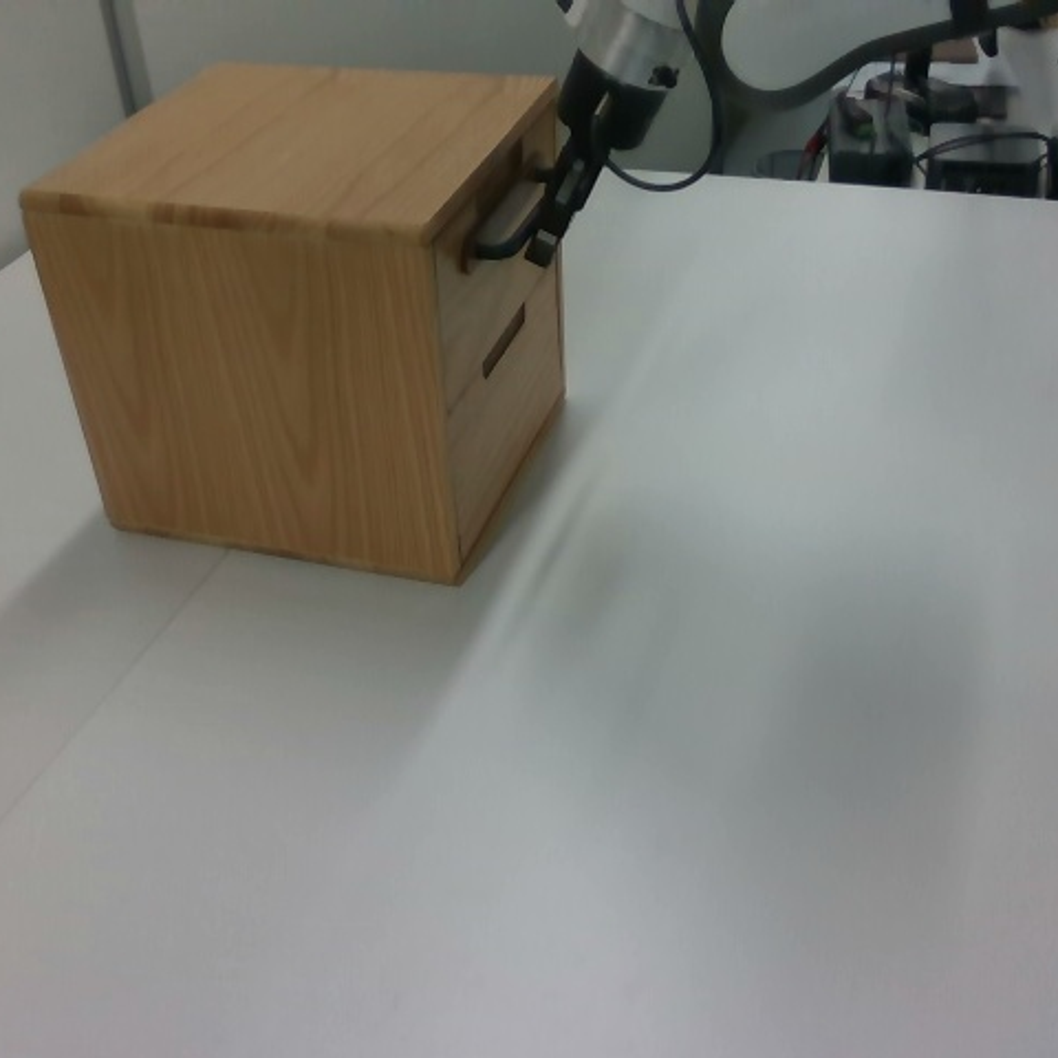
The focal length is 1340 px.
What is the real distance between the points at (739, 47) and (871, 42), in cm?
8.0
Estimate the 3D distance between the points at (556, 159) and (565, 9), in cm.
10.9
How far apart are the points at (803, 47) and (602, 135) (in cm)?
20.5
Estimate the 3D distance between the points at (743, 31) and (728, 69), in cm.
2.7
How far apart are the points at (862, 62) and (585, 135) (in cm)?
23.1
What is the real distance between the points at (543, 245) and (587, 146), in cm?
10.9
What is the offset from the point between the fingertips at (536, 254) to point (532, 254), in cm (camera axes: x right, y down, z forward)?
-0.4, 0.1, -0.6
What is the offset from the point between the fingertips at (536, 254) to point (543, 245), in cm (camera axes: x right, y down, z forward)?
0.4, -0.3, -2.2
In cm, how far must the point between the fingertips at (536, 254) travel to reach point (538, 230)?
3.3
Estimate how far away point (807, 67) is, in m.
0.839
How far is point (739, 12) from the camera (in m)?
0.832
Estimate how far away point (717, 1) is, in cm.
84.5
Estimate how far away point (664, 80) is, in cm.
96.6
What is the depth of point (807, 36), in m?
0.827
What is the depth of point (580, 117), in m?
1.004
